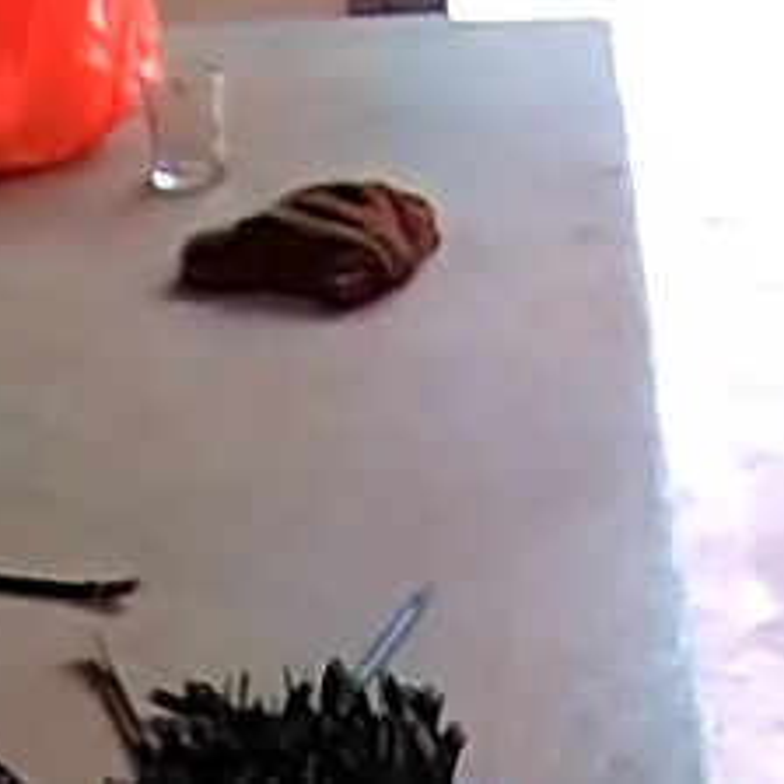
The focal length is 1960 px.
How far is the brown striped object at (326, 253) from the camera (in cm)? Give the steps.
Edges: (183, 245), (440, 245)
Actual span ≈ 14.4 cm
Apparent span = 440 − 183 = 257 px
Depth = focal length × actual span ÷ apparent span = 1960 × 14.4 ÷ 257 = 109.8 cm
